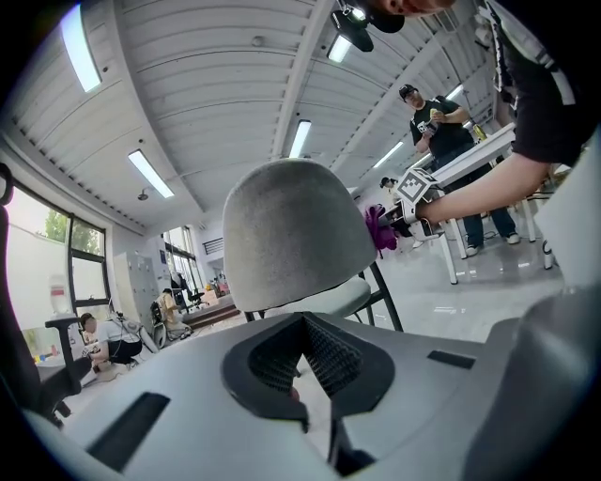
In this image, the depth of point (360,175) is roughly 5.26 m.
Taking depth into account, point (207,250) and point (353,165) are 6.30 m apart.
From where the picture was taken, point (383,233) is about 0.38 m away.
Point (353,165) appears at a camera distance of 4.40 m.
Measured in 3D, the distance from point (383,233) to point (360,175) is 5.98 m.
